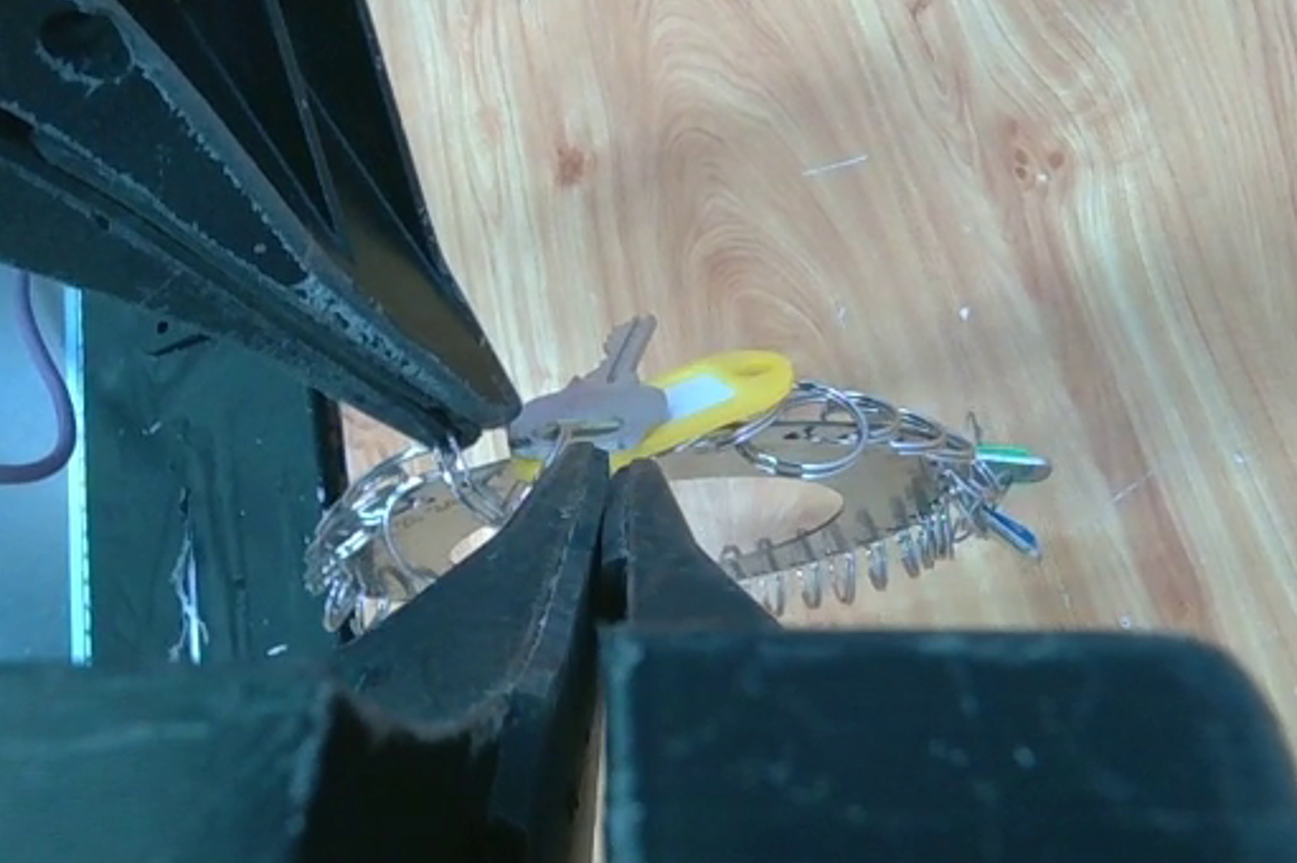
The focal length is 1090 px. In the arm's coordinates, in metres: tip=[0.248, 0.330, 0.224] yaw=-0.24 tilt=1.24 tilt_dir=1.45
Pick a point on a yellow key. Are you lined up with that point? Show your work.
Yellow key: at (719, 387)
Where the gripper would land if lowered straight down: (868, 613)
Gap right in the image ≈ 0.008 m (as if seen from straight overhead; perspective puts the point's pixel left of the landing spot)
Gap up in the image ≈ 0.018 m
Image right, in the arm's axes = (cos(yaw), sin(yaw)) = (cos(-0.24), sin(-0.24)) = (0.971, -0.238)
Image up, in the arm's axes = (-sin(yaw), cos(yaw)) = (0.238, 0.971)
Move = gap right * image right + gap up * image up = 0.008 * (0.971, -0.238) + 0.018 * (0.238, 0.971) = (0.012, 0.016) m
New position = tip + move = (0.248, 0.330) + (0.012, 0.016) = (0.260, 0.346) m
Length of the move = sqrt(0.012^2 + 0.016^2) = 0.02000 m
Lined up (within 0.02 m)? 0.02000 >= 0.02, so no
